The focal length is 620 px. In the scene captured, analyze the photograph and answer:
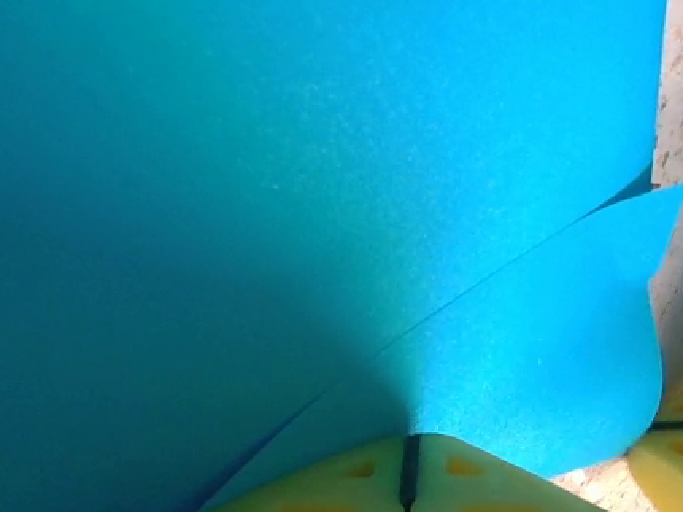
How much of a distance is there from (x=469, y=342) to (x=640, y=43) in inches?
2.05

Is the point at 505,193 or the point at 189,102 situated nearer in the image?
the point at 189,102

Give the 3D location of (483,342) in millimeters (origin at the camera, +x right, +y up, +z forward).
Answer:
(22, -13, 94)

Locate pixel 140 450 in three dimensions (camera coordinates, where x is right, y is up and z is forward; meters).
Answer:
(-0.020, -0.020, 0.066)

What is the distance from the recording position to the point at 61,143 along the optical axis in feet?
0.165

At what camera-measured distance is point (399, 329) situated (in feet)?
0.269

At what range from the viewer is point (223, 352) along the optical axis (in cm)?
6.7

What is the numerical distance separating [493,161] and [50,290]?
53mm

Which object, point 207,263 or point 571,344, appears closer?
point 207,263

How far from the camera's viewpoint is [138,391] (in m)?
0.063

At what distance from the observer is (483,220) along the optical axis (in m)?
0.083

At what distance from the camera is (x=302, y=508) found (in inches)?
2.80

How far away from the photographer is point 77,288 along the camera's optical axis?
5.6 centimetres

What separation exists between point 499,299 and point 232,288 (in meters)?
0.044

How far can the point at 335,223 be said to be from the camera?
6.9 cm

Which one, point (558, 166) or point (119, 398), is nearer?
point (119, 398)

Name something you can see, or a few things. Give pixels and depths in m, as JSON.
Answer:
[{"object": "paper", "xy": [289, 148], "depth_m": 0.062}]
